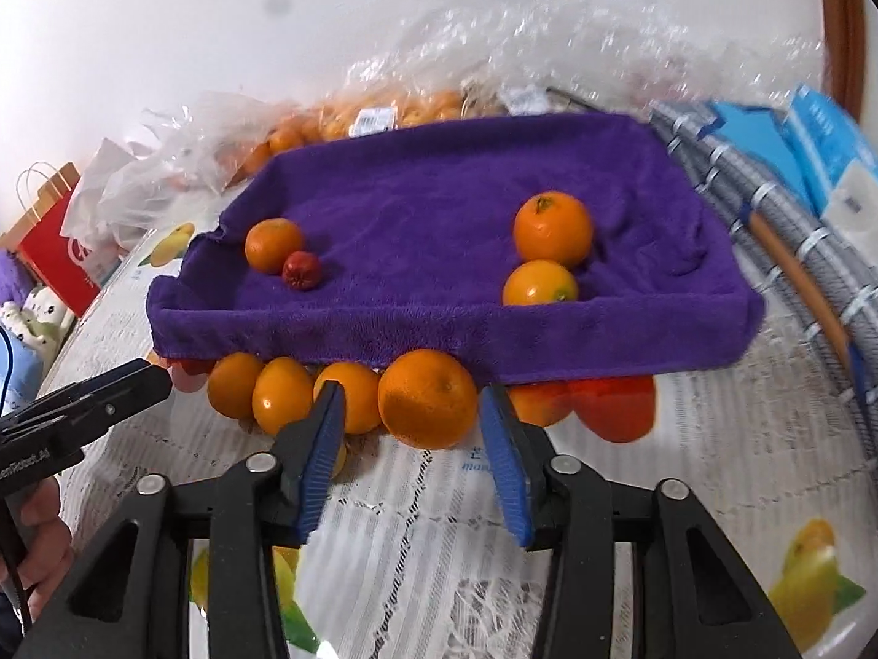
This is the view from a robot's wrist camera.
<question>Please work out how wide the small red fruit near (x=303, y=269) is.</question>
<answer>Looks like 0.025 metres.</answer>
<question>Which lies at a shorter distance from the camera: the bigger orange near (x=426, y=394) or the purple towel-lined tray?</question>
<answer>Going with the bigger orange.</answer>
